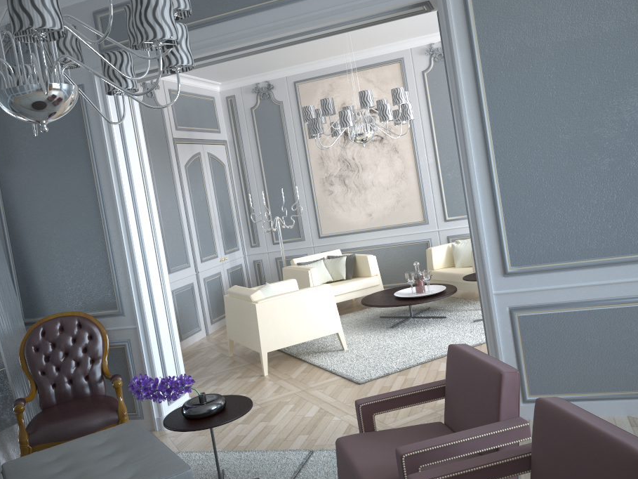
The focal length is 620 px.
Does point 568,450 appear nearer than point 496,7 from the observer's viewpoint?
Yes

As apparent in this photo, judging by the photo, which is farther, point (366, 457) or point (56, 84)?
point (366, 457)

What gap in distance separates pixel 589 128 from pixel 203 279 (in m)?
4.52

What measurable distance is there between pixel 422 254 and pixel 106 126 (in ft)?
13.4

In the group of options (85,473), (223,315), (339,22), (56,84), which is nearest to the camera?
(56,84)

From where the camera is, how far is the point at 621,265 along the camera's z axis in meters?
2.97

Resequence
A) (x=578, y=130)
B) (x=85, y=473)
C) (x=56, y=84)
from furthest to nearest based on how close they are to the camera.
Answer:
(x=578, y=130)
(x=85, y=473)
(x=56, y=84)

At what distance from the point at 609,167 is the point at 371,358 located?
2350 mm

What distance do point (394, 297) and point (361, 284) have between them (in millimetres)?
734

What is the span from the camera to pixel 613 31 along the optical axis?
9.34 ft

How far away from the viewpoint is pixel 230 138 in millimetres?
7479

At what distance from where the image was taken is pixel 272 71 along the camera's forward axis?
7133 mm

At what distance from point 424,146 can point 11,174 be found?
423 centimetres

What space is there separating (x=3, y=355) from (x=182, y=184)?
2.90m

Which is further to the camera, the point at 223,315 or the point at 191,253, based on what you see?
the point at 223,315

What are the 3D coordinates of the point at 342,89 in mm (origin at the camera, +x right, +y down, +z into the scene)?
(262, -1693, 6977)

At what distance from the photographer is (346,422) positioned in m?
3.55

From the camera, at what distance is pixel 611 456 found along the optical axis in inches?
58.8

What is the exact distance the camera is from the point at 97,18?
367 centimetres

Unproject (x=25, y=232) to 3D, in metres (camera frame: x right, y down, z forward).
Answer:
(-1.91, -0.04, 4.05)

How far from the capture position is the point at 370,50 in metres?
6.78

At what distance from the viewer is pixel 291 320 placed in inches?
190

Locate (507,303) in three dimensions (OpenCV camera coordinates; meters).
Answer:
(0.95, 0.32, 3.16)
